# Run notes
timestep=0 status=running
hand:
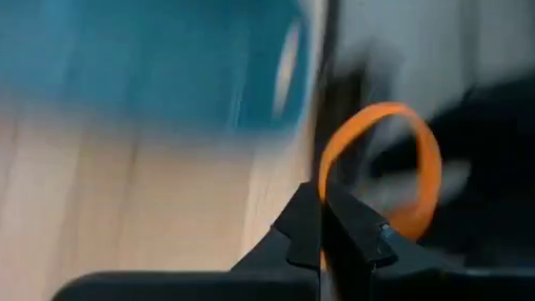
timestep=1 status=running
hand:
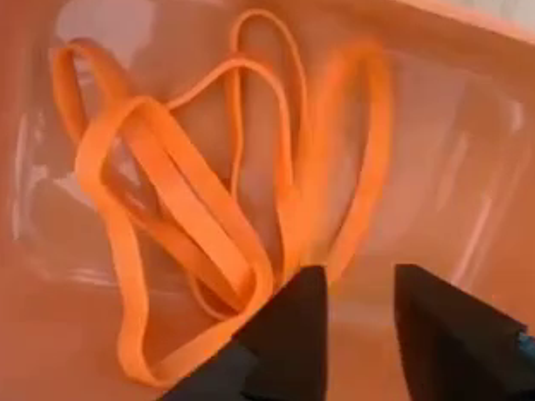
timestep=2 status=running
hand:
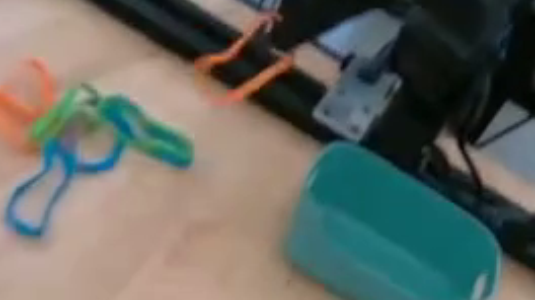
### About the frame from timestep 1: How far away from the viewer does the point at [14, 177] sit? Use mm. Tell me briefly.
Estimated at 141 mm.

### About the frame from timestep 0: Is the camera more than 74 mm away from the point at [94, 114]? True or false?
True

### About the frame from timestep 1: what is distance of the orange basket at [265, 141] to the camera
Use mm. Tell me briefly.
145 mm, roughly.

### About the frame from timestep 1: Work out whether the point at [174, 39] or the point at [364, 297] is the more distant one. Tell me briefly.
Looks like the point at [364, 297].

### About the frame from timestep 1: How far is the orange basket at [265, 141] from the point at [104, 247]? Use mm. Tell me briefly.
Somewhere around 51 mm.

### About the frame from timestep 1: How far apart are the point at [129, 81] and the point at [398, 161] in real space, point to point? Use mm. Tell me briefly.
Around 73 mm.

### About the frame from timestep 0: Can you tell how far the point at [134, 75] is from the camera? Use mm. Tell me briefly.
The point at [134, 75] sits about 183 mm away.

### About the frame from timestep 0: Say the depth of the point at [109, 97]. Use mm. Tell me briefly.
The depth is 176 mm.

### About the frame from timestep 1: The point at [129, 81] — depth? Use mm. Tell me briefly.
I'd estimate 135 mm.

